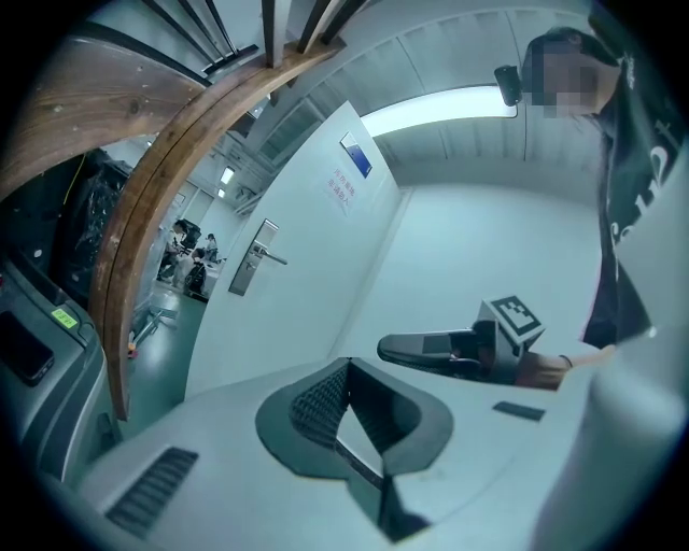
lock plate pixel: x=249, y=263
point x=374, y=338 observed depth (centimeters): 105.3
